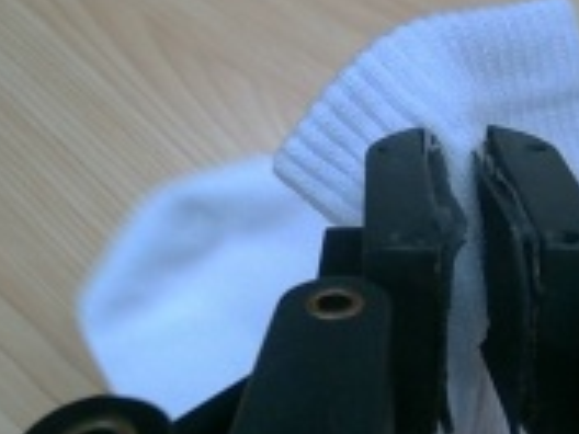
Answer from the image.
Point <139, 369> is how far from the cuff at <472, 83> in centimeters? Answer: Around 13.7 cm
For this image, is the camera closer to the cuff at <472, 83> or not, when compared with point <222, 166>? True or false? Answer: True
distance point <347, 346> and point <429, 333>
I need it in centimeters. Answer: Around 1.6 cm
From the camera's viewpoint, is point <74, 244> closer in than point <560, 244>? True or false? Answer: False
